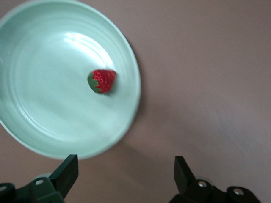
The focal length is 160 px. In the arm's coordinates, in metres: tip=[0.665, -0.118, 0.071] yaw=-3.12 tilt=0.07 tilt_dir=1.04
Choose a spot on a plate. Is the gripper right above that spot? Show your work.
Plate: pixel (50, 139)
Going straight down, the gripper lands at: (131, 138)
Error right in the image ~ -0.114 m
Error up in the image ~ 0.004 m
Image right, in the arm's axes = (cos(yaw), sin(yaw)) = (cos(-3.12), sin(-3.12)) = (-1.000, -0.022)
Image up, in the arm's axes = (-sin(yaw), cos(yaw)) = (0.022, -1.000)
Move = error right * image right + error up * image up = -0.114 * (-1.000, -0.022) + 0.004 * (0.022, -1.000) = (0.114, -0.001) m
Target = tip + move = (0.665, -0.118) + (0.114, -0.001) = (0.779, -0.119) m
Distance to move = sqrt(0.114**2 + (-0.001)**2) = 0.114 m
Lined up (within 0.02 m)? 0.114 >= 0.02, so no
